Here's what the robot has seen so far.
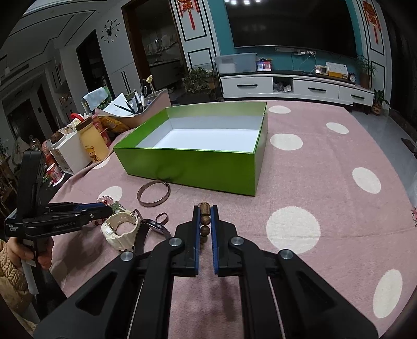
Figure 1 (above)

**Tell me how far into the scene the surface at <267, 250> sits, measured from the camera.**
The distance from the camera to the surface at <267, 250> is 15.6 cm.

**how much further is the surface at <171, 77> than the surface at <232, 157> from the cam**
Along the viewing axis, the surface at <171, 77> lies beyond the surface at <232, 157> by 309.1 cm.

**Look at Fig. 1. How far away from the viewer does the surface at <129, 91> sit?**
The surface at <129, 91> is at a depth of 246.1 cm.

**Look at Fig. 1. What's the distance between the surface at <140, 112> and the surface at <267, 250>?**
Measured point to point, the surface at <140, 112> and the surface at <267, 250> are 55.4 cm apart.

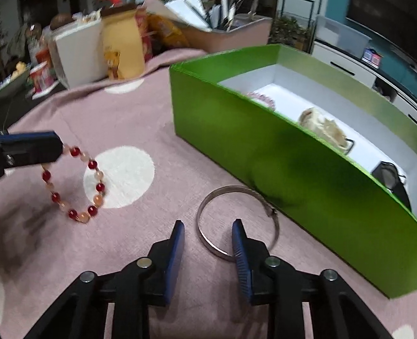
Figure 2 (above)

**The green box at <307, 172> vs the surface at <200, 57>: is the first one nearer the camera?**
yep

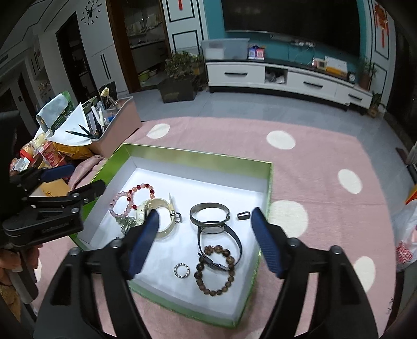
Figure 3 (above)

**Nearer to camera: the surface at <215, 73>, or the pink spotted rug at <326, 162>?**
Of the two, the surface at <215, 73> and the pink spotted rug at <326, 162>, the one nearest the camera is the pink spotted rug at <326, 162>.

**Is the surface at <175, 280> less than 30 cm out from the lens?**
yep

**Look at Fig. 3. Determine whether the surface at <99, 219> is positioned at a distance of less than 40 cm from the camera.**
yep

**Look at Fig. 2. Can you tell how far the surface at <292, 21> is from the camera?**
The surface at <292, 21> has a depth from the camera of 128.5 cm.

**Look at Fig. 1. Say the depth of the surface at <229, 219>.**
The depth of the surface at <229, 219> is 20.1 cm.

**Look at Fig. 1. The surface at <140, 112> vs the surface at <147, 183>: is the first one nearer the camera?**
nope

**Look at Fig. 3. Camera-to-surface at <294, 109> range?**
Seen from the camera, the surface at <294, 109> lies at a depth of 131.1 cm.

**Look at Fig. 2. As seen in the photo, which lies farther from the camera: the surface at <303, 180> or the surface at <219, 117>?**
Measured from the camera, the farther of the surface at <303, 180> and the surface at <219, 117> is the surface at <219, 117>.

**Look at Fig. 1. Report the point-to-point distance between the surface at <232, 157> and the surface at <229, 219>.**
A string stretched from the surface at <232, 157> to the surface at <229, 219> would measure 8.0 cm.

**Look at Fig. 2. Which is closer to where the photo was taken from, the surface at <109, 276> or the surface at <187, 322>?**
In the depth comparison of the surface at <109, 276> and the surface at <187, 322>, the closer one is the surface at <109, 276>.

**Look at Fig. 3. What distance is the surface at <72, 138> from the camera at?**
Relative to the camera, the surface at <72, 138> sits at a depth of 30.2 cm.

